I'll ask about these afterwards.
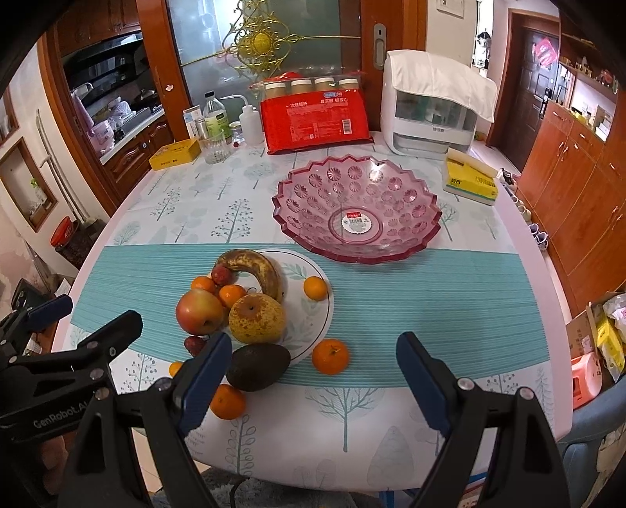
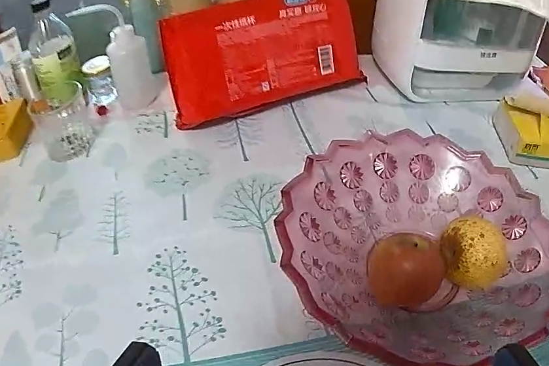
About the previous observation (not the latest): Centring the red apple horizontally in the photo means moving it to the right.
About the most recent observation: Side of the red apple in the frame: right.
